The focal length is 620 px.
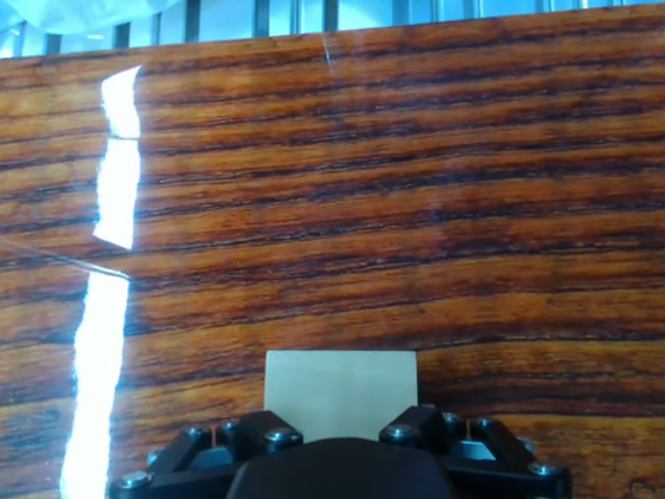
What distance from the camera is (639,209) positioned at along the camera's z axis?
1.053ft

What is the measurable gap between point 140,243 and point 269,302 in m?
0.076

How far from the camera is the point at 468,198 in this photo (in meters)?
0.329

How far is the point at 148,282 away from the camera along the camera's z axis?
331 mm

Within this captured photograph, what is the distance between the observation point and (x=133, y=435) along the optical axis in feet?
1.036

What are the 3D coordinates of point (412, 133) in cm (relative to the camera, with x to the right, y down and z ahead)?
(4.3, -6.3, 33.8)

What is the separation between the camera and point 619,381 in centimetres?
30.5

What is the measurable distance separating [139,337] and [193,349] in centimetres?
2.9

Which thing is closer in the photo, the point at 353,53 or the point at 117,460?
the point at 117,460

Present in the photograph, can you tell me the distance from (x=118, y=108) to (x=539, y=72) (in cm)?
23.3

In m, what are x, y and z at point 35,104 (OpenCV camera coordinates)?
(-0.166, -0.081, 0.355)

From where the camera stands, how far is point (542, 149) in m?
0.331

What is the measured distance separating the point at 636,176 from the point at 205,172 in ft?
0.751

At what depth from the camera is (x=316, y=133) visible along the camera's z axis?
0.342 meters

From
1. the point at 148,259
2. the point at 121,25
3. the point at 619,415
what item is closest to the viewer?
the point at 619,415

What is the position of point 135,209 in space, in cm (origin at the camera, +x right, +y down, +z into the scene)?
(-10.6, -2.1, 33.9)

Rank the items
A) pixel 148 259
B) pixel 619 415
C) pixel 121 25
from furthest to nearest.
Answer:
pixel 121 25 > pixel 148 259 > pixel 619 415

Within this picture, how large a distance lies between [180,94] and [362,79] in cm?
10.1

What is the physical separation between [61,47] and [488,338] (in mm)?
286

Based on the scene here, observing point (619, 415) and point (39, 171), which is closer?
point (619, 415)

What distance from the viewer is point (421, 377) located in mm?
312

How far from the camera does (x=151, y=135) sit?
0.347 metres

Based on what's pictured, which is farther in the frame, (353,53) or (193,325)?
(353,53)
